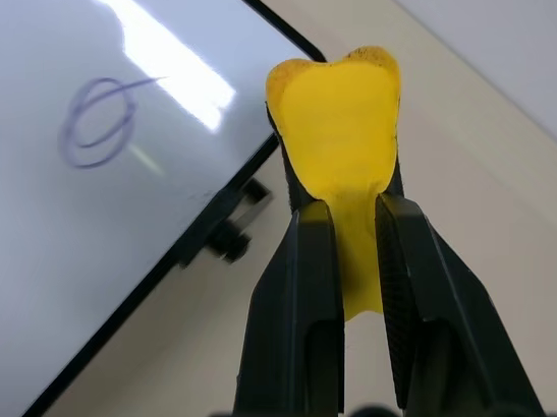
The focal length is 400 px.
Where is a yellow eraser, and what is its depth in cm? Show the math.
Position in the image: (339, 124)
Opposite edges: (329, 63), (371, 310)
Apparent span = sqrt((371 - 329)**2 + (310 - 63)**2) = 251 px
Actual span ~ 7.0 cm
Depth = focal length * actual span / apparent span = 400 * 7.0 / 251 = 11.2 cm
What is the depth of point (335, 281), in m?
0.07
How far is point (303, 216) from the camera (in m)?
0.09
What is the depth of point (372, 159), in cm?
10.7
